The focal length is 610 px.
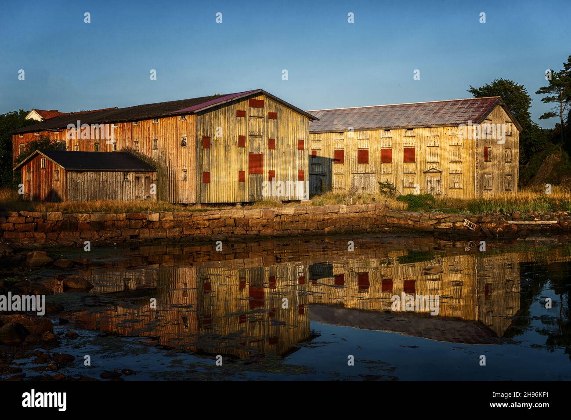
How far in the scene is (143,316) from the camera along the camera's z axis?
11.5 m

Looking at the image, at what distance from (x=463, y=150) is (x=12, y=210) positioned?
2883 cm

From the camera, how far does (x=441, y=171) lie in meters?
42.6

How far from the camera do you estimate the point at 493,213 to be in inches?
1293

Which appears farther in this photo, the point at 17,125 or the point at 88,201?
the point at 17,125

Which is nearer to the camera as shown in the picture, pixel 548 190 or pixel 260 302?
pixel 260 302

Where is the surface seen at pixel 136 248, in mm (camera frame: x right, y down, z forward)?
(-5764, 1469, 23750)

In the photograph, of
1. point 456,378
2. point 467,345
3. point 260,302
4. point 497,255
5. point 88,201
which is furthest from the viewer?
point 88,201

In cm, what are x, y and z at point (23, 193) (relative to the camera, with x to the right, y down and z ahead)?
(-1454, -89, 3416)

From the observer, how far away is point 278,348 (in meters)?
9.38

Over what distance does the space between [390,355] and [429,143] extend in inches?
1403

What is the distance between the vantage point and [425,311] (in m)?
12.1

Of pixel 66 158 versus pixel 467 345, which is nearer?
pixel 467 345

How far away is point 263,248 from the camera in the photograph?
968 inches

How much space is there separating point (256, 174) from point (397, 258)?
16.2 metres

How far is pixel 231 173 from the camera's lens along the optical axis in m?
34.7

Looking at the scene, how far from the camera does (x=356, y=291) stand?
46.9 ft

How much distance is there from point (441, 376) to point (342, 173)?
3906cm

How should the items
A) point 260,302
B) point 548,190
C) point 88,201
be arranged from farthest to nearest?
1. point 548,190
2. point 88,201
3. point 260,302

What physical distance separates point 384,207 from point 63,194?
17002mm

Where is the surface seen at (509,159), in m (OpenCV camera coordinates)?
(16.47, -3.73, 45.12)

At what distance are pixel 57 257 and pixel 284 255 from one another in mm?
7728

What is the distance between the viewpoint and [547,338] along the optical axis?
1007 cm
